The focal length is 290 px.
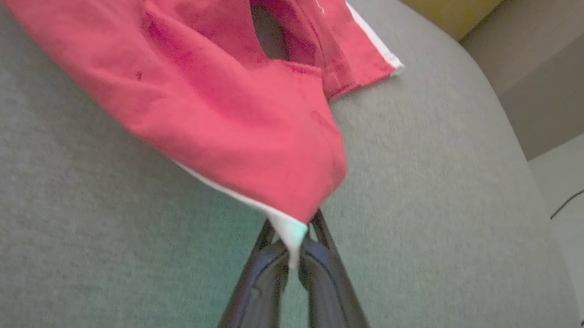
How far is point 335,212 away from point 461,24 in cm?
58.3

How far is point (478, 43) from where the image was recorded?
594mm

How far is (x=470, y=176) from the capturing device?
0.29 metres

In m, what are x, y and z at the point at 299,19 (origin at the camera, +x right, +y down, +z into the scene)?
(0.005, -0.098, 0.202)

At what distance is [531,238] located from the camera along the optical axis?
29.0 centimetres

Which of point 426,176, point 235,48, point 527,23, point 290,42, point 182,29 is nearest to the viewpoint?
point 182,29

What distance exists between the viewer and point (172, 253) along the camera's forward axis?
0.14m

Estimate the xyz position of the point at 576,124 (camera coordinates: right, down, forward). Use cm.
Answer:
(57.2, -8.1, 57.3)

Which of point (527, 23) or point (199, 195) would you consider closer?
point (199, 195)

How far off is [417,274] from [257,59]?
0.18 meters

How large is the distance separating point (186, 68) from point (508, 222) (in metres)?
0.32

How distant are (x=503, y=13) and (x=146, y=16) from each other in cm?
66.1

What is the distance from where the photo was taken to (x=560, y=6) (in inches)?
18.27

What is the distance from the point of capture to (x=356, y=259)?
18.5 cm

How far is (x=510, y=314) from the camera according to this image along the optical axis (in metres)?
0.22

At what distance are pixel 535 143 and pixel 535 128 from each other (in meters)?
0.06

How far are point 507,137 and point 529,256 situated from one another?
181mm

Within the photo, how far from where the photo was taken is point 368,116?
254mm

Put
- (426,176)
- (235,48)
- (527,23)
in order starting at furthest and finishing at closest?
(527,23), (426,176), (235,48)

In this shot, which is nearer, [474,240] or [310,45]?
[310,45]

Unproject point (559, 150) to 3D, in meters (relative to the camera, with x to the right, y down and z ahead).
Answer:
(0.585, -0.030, 0.624)

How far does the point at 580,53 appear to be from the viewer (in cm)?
45.3
